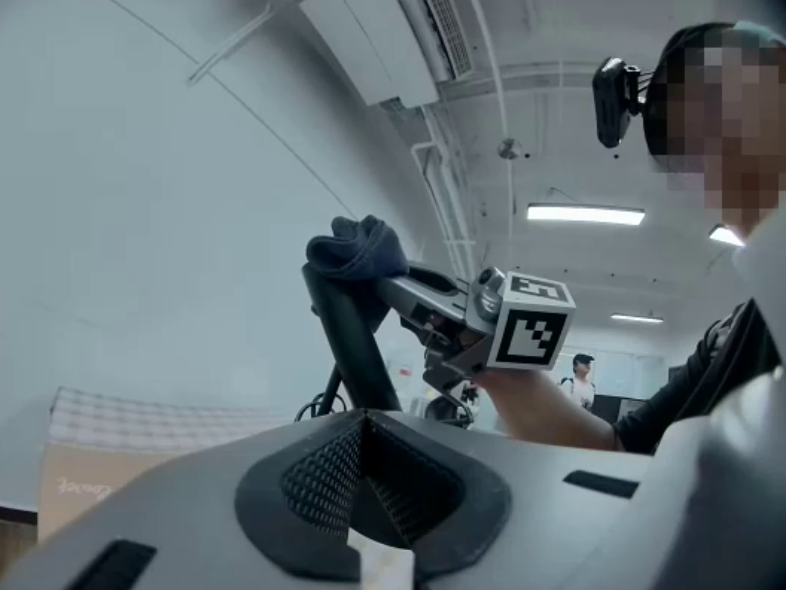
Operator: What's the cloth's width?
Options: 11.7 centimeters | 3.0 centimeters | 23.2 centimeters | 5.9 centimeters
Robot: 5.9 centimeters
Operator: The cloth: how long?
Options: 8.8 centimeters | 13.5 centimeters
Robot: 8.8 centimeters
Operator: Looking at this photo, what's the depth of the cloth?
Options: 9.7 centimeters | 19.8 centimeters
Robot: 19.8 centimeters
